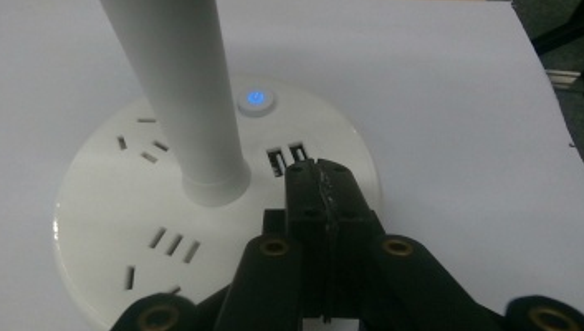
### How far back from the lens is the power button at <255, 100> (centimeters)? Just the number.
15.1

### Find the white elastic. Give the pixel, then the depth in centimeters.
not in frame

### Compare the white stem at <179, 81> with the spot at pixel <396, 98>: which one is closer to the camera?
white stem at <179, 81>

